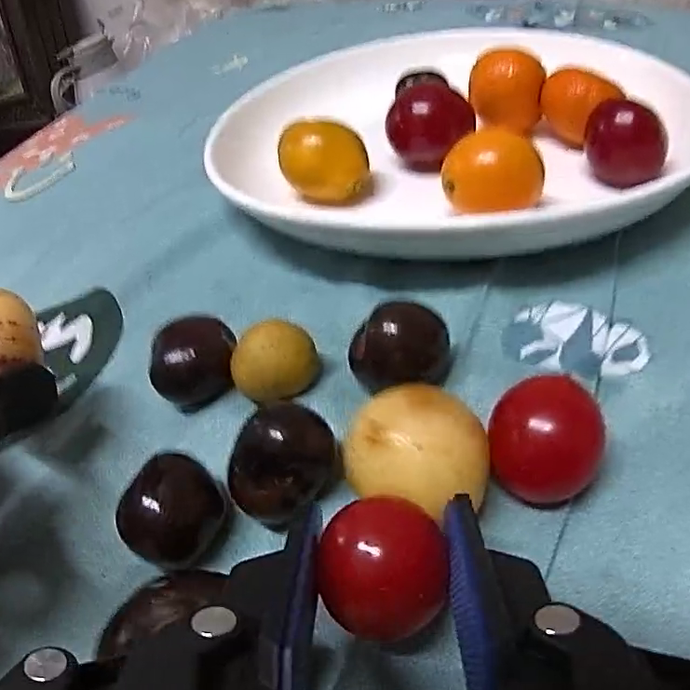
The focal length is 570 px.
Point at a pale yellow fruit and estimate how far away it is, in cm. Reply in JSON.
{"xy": [416, 454], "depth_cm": 12.7}
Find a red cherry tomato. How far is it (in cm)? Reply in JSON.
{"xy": [382, 568], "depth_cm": 10.4}
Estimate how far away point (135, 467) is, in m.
0.171
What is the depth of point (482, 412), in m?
0.165
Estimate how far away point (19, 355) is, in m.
0.148
